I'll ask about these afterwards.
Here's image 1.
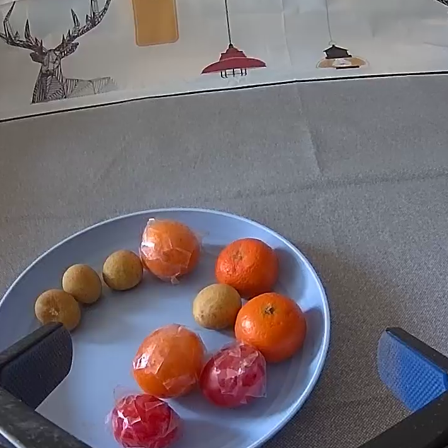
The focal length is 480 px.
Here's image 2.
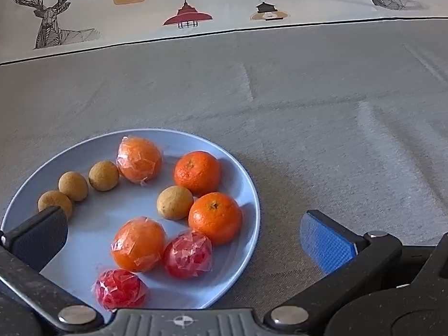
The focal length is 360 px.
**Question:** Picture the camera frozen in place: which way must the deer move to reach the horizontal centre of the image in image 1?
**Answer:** Right.

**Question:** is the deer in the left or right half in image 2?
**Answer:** Left.

